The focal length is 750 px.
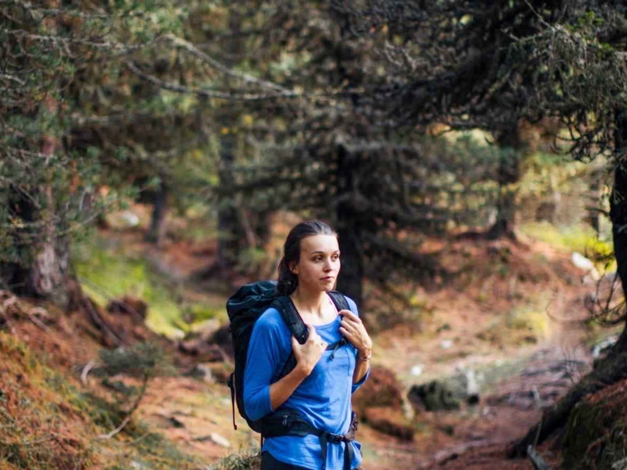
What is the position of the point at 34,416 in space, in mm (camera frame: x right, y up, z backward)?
(-2542, -1652, -6819)

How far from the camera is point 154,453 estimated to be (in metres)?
8.12

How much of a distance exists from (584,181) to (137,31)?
10.4 metres

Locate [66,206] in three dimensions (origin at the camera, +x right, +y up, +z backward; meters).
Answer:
(-2.60, 0.30, -7.87)

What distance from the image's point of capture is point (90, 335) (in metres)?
12.4

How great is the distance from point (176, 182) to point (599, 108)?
1315 cm

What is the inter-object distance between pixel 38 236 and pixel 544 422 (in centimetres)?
582

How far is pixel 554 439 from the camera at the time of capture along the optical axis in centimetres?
781

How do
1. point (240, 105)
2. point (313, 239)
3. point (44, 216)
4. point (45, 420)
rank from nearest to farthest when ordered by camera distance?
point (313, 239)
point (45, 420)
point (44, 216)
point (240, 105)

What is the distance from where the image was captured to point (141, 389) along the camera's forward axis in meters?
8.67

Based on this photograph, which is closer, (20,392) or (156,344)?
(20,392)

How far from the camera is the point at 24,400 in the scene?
6.92 meters

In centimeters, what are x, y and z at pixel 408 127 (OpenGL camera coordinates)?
(126, 143, -994)

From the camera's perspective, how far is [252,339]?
377 cm

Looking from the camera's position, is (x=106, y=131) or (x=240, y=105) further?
(x=240, y=105)

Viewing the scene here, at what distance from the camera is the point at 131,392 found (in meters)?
9.48

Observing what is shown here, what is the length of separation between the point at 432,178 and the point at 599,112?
10647 mm

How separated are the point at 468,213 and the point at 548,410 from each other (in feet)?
27.3

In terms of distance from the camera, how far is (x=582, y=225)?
27003 millimetres

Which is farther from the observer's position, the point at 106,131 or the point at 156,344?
the point at 106,131

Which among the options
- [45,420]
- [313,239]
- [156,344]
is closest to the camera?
[313,239]

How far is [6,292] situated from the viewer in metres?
10.1

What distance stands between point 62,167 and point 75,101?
13.4 ft
